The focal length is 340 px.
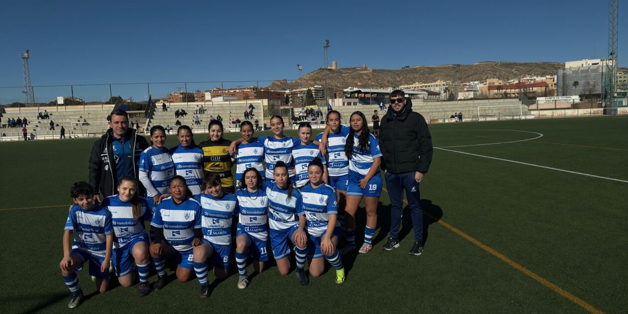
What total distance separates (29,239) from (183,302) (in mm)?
3572

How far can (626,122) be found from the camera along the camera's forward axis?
25148mm

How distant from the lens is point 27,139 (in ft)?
106

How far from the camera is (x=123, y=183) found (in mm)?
3667

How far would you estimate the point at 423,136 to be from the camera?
167 inches

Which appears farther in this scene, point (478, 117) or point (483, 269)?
point (478, 117)

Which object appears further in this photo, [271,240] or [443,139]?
[443,139]

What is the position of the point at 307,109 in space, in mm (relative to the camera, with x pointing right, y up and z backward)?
(-804, 5981, -43631)

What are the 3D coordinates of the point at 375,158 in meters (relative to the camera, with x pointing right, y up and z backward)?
(0.80, -0.03, -4.49)

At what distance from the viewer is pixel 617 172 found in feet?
27.3

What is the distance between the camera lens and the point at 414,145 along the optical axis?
4.27 metres

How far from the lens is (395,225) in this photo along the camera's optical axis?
4.54 metres

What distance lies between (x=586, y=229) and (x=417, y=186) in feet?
8.63

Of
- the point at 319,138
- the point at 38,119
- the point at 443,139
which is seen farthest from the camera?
the point at 38,119

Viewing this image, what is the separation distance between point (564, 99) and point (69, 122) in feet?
219

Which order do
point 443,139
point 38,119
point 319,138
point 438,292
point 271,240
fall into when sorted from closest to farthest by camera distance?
point 438,292, point 271,240, point 319,138, point 443,139, point 38,119

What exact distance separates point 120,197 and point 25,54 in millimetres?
59086

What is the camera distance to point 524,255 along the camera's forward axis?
13.5 ft

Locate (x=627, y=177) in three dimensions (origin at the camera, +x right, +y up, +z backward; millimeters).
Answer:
(7027, -468, -7713)

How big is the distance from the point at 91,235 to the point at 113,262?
39cm

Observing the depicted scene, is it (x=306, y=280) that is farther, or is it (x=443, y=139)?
(x=443, y=139)

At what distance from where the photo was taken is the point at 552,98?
52.9 m

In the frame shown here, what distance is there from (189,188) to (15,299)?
2.05 metres
